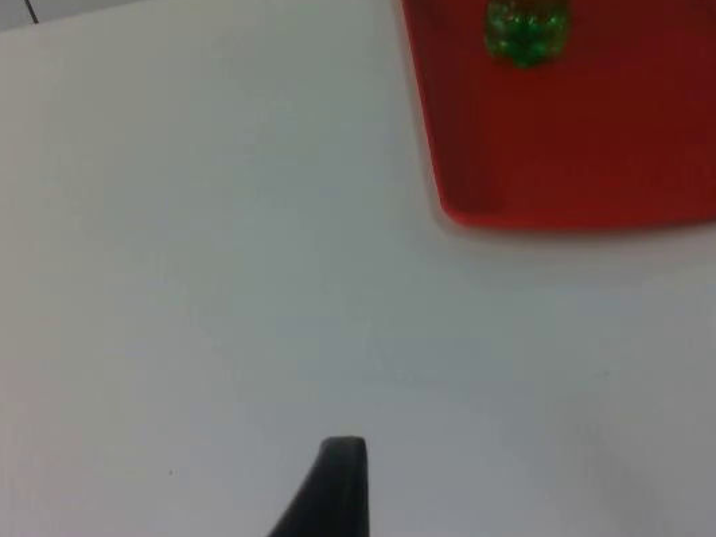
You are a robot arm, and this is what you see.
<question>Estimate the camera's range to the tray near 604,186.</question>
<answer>53.7 cm</answer>
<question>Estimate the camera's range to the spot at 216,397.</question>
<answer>46.1 cm</answer>
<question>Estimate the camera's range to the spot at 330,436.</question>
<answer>44.0 cm</answer>
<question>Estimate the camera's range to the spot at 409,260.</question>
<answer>51.3 cm</answer>
